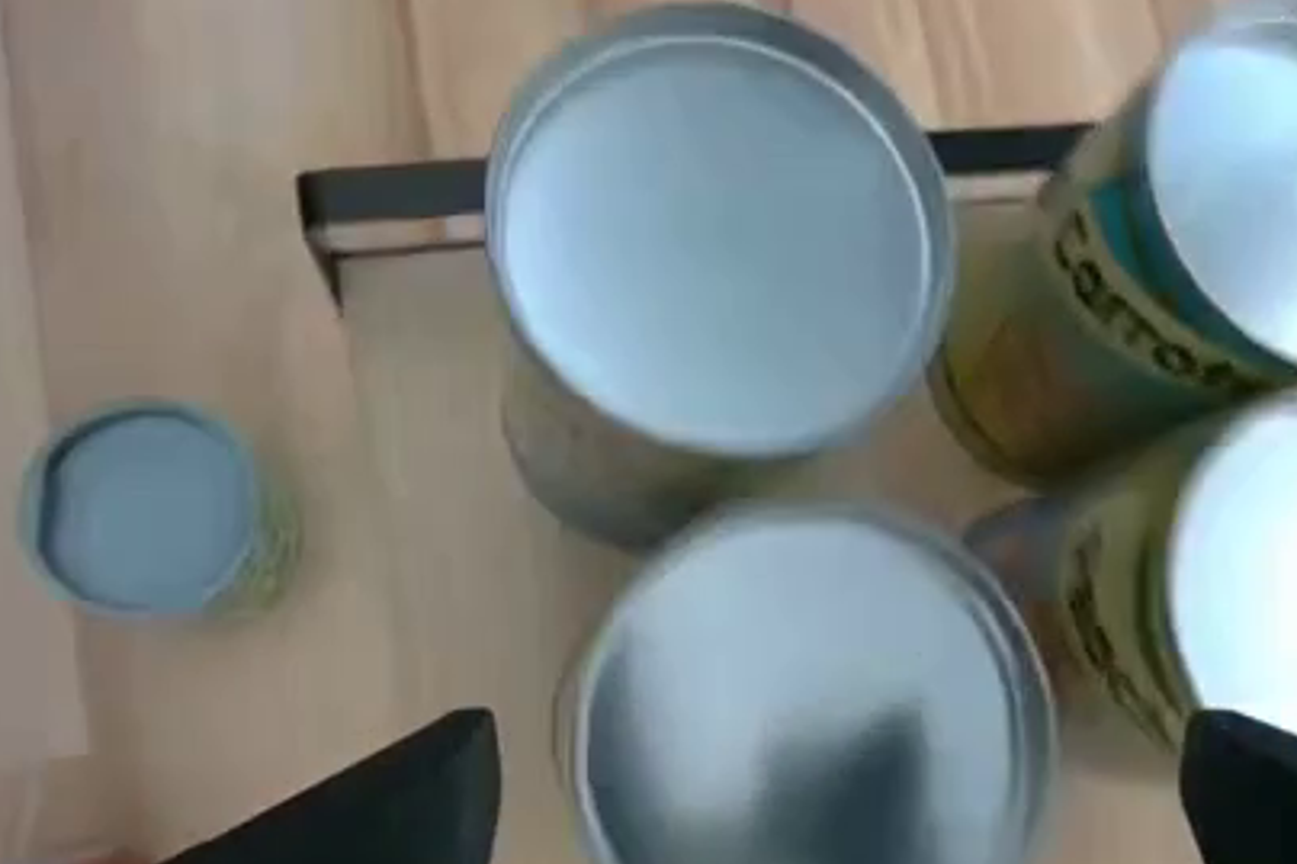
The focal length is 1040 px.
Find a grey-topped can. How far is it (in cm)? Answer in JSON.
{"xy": [807, 721], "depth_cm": 15.3}
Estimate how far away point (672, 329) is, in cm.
14.6
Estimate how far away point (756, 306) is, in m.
0.148
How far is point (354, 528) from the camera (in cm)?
36.2
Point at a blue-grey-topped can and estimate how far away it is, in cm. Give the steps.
Position in the image: (158, 515)
Edges: (160, 403), (160, 615)
Span in the image = 615 - 403 = 212 px
Real span ≈ 6.2 cm
Depth = focal length * real span / span in the image = 1040 * 6.2 / 212 = 30.4 cm
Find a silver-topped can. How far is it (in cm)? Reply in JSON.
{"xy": [1285, 579], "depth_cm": 16.3}
